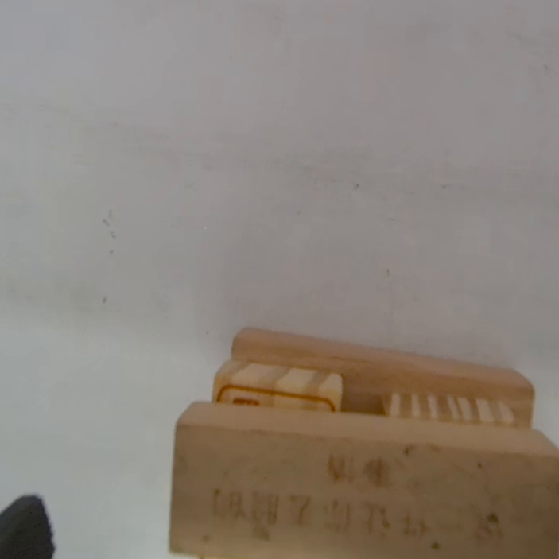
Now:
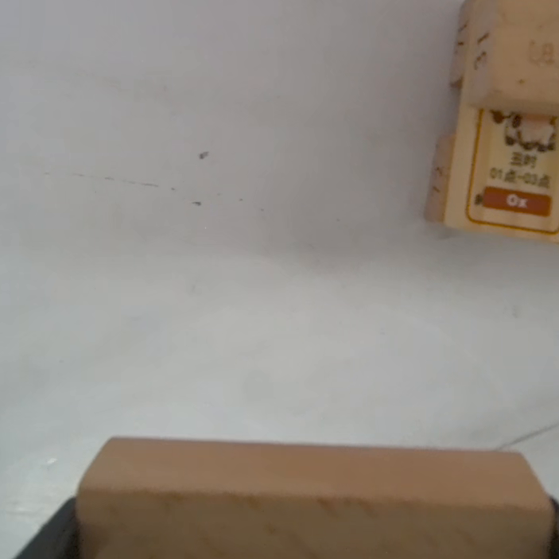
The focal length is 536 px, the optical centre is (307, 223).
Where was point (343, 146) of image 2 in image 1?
[118, 489]
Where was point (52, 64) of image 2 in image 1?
out of view
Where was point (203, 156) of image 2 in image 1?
out of view
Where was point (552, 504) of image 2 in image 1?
moved
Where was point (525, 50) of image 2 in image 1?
[209, 500]
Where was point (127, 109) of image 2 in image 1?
out of view
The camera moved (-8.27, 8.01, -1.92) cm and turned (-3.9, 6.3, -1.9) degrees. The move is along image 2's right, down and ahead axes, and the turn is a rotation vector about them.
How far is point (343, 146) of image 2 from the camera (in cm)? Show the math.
Match in image 1: (118, 489)
Lens distortion: small, but non-square pixels can throw off triangulation
Depth by eye ~ 16.7 cm
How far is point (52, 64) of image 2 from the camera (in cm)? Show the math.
Match in image 1: out of view, so can't triangulate
Depth by eye ~ 16.2 cm
